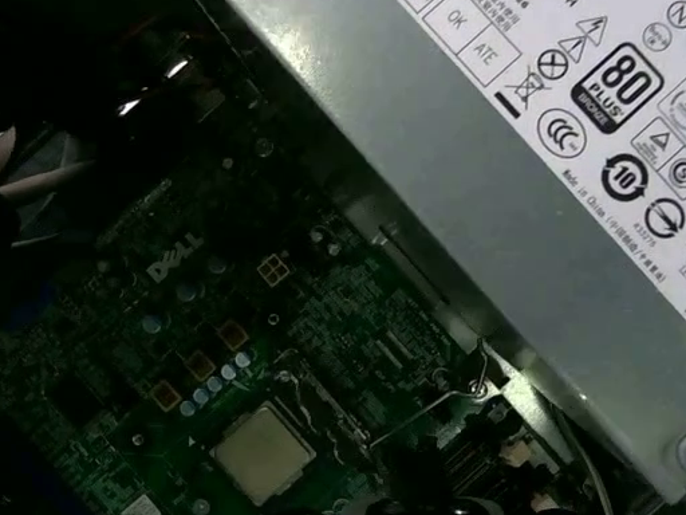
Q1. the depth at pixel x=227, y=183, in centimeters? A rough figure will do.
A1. Seen from the camera, pixel x=227, y=183 lies at a depth of 22 cm.

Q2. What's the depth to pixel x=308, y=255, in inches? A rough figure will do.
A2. Pixel x=308, y=255 has a depth from the camera of 9 in.

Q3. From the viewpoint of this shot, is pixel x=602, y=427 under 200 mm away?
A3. Yep

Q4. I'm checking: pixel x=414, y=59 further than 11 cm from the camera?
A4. Nope

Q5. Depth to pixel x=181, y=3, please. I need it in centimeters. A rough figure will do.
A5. The depth of pixel x=181, y=3 is 15 cm.

